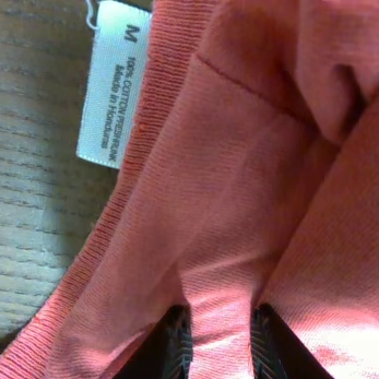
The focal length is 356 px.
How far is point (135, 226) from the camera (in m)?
0.08
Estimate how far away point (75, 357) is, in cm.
9.3
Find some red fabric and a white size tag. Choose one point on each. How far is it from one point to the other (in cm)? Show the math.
Red fabric: at (220, 273), depth ≈ 9.0 cm
White size tag: at (110, 96), depth ≈ 7.2 cm
Gap across the image ≈ 4.6 cm
Depth gap = 9.0 - 7.2 = 1.8 cm
Straight-line distance = √(gap across the image² + depth gap²) = √(4.6² + 1.8²) = 4.9 cm
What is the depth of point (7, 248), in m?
0.08
